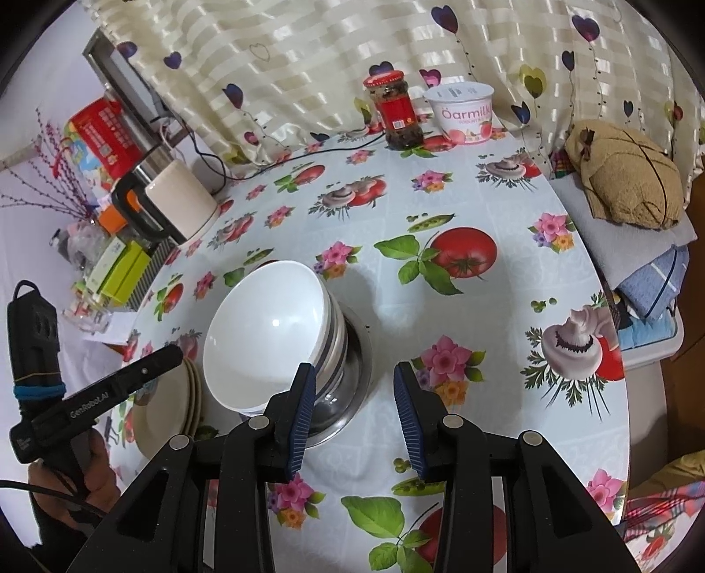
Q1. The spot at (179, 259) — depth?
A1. 51.6 cm

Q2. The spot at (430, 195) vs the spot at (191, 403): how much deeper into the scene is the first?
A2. 6.3 cm

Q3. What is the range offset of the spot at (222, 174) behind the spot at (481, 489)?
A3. 57.3 cm

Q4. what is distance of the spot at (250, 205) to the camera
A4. 50.2 cm

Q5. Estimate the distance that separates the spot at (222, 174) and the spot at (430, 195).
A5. 58.5 cm

